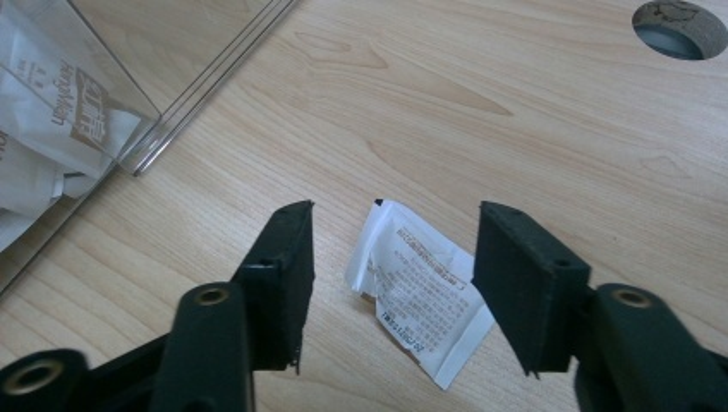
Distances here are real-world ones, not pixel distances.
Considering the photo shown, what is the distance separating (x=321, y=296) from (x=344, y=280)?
11 millimetres

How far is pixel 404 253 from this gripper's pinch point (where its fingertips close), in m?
0.043

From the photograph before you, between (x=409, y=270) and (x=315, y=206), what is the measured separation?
53 mm

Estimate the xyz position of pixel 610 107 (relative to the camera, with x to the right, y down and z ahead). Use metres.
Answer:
(0.127, -0.050, 0.190)

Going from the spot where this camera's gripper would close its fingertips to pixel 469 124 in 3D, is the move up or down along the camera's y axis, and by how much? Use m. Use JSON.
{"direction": "up", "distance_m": 0.048}

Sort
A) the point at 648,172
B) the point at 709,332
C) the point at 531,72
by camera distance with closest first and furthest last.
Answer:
the point at 709,332, the point at 648,172, the point at 531,72

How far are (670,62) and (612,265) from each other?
12.8 centimetres

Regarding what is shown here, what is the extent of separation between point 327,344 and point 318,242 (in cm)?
4.3

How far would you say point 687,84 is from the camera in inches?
7.63

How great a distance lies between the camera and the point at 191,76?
210 mm

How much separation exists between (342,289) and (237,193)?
0.069m

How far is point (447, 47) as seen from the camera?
0.212m

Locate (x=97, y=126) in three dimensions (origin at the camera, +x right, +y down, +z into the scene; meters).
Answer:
(-0.121, -0.036, 0.168)

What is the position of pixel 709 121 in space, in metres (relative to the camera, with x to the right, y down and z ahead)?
(0.172, -0.042, 0.184)

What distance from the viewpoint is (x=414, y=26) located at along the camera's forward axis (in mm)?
220

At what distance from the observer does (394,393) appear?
5.46 inches

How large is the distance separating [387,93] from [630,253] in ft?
0.445

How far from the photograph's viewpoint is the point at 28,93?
145 mm

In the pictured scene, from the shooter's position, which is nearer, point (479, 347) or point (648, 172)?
point (479, 347)

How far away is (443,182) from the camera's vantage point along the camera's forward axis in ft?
0.576

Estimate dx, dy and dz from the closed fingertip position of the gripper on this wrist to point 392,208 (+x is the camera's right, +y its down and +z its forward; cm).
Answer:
(0.3, -0.5, 4.5)

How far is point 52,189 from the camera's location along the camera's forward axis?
0.518 feet

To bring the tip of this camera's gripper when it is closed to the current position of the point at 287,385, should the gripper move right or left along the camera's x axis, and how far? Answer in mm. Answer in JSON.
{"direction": "left", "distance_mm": 38}

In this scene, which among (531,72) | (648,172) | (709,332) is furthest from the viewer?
(531,72)

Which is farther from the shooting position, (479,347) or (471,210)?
(471,210)

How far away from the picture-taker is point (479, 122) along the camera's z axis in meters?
0.189

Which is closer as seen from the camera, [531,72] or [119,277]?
[119,277]
